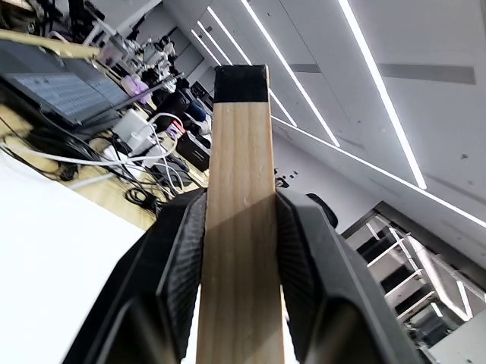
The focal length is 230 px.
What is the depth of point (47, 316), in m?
0.224
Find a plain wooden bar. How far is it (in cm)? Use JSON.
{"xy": [240, 312], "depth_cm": 7.7}
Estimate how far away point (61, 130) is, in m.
0.437
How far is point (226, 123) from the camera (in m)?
0.103
